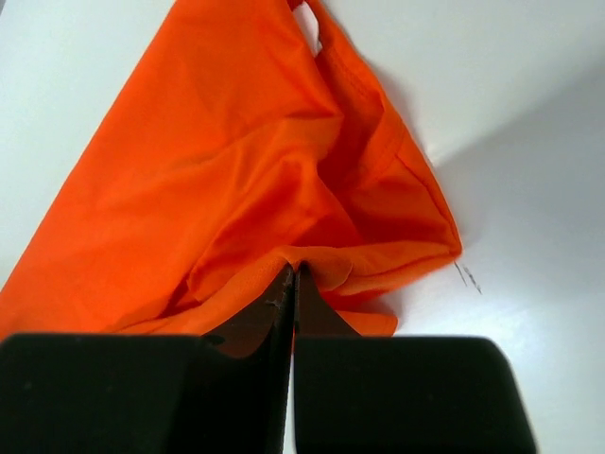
[INFO] the point at 173,256 range from camera: 0.247 m
[INFO] the point at 472,191 camera distance: 0.183 m
[INFO] sensor-to-point at 177,306 distance: 0.253 m
[INFO] the point at 46,326 observed depth: 0.315 m
[INFO] farther from camera (the point at 590,235 vs the point at 120,282): The point at 120,282
[INFO] the point at 306,87 depth: 0.201 m
[INFO] 3D distance between the point at 46,326 and the point at 306,87: 0.300 m
